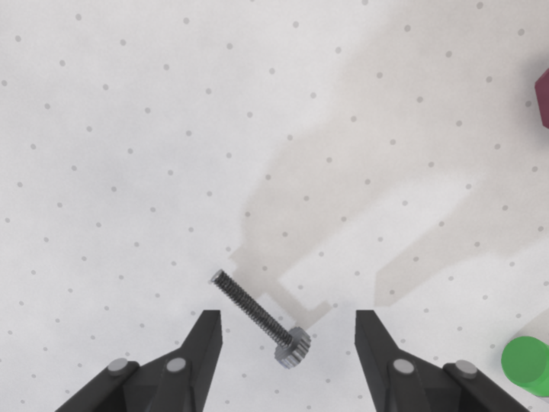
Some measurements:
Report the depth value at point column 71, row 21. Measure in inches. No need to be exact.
4 in.
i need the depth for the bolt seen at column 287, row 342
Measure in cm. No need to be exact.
11 cm.
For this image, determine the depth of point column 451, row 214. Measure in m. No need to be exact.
0.11 m.
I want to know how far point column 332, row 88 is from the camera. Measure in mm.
101 mm.
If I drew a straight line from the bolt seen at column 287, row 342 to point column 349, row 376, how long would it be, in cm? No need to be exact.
3 cm.
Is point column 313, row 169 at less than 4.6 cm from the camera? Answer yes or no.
No.
